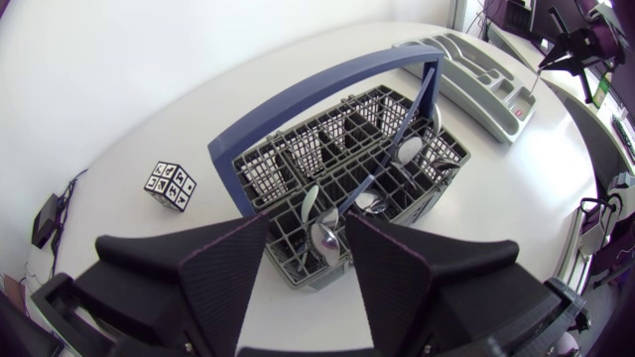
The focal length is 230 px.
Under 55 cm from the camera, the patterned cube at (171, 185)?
yes

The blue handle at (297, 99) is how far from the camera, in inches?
About 4.9 in from the camera.

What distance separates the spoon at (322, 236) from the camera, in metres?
The depth is 0.148 m.

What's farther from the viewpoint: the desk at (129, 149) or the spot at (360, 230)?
The desk at (129, 149) is farther.

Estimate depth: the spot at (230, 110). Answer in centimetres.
Roughly 48.5 cm.

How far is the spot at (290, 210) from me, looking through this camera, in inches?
I'd estimate 7.4 in.

